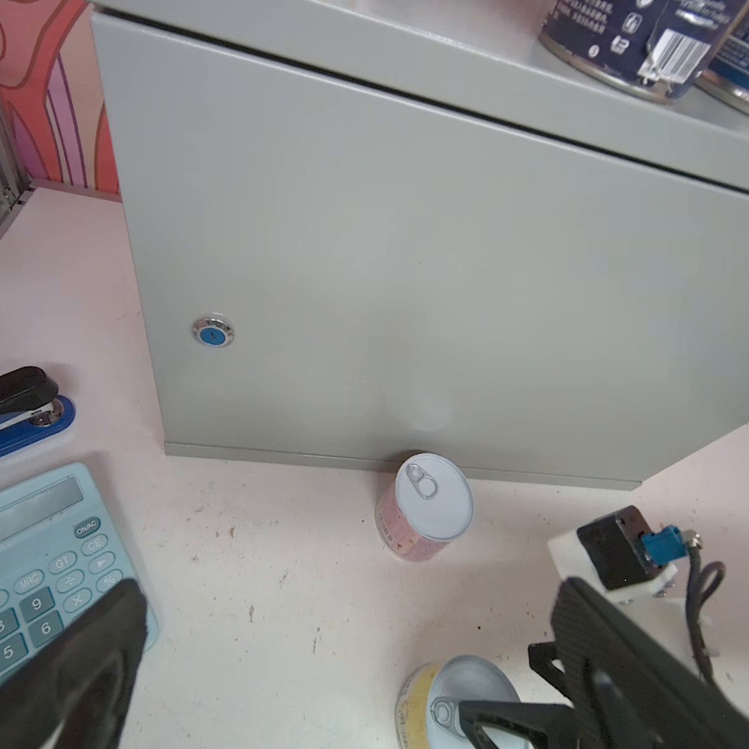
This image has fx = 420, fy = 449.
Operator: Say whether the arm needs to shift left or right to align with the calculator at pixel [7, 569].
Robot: left
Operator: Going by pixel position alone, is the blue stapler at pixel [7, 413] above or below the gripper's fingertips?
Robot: above
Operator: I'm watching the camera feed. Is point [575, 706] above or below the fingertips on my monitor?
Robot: below
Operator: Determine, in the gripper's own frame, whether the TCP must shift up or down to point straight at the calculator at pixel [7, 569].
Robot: down
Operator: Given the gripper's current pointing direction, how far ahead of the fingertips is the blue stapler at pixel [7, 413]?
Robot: 231 mm
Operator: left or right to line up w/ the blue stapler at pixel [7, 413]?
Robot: left
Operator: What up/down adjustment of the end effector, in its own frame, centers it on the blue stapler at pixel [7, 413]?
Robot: 99 mm down
